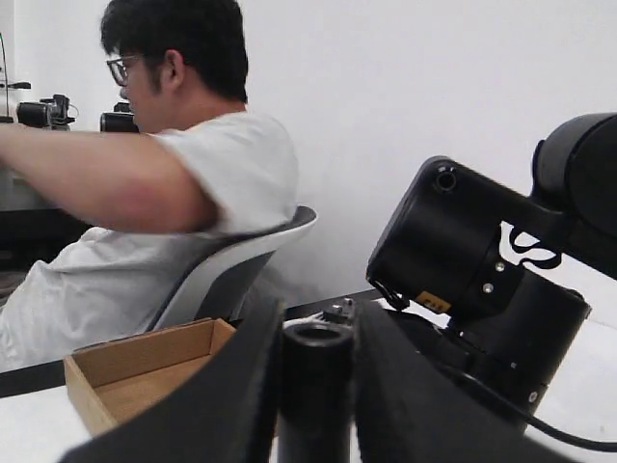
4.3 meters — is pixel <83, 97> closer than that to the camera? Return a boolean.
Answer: True
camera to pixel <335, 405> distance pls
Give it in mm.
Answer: Roughly 103 millimeters
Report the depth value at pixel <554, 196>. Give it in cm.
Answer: Roughly 24.9 centimeters
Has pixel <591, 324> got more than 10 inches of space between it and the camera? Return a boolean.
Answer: True
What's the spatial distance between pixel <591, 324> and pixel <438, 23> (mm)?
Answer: Roughly 530 millimeters
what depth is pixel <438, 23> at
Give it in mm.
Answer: Roughly 817 millimeters
